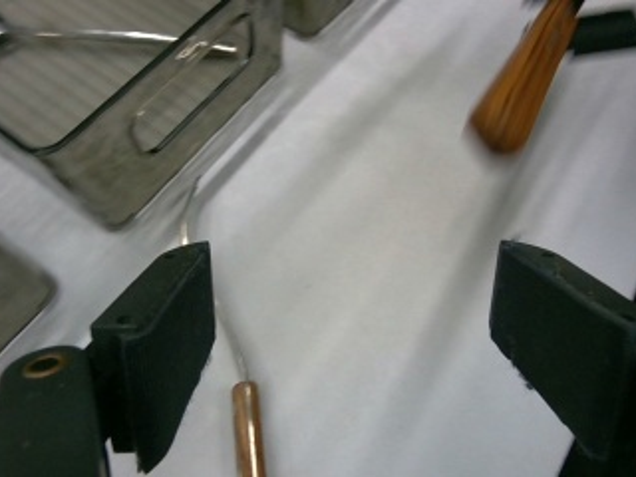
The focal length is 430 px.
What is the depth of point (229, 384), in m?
0.200
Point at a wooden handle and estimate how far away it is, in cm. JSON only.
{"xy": [541, 48], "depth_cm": 16.5}
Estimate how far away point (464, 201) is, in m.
0.246
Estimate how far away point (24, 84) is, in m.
0.253
